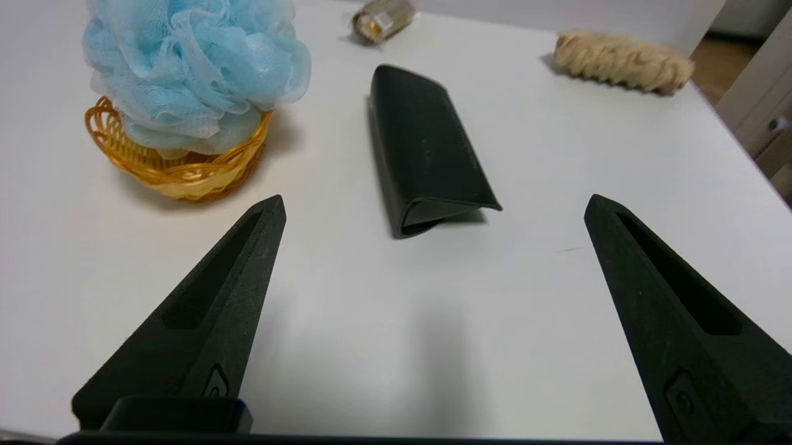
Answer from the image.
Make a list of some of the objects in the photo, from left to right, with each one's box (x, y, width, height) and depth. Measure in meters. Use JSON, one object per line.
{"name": "blue mesh bath sponge", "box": [83, 0, 228, 155], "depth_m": 0.226}
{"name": "yellow wicker basket", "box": [85, 97, 187, 104], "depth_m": 0.243}

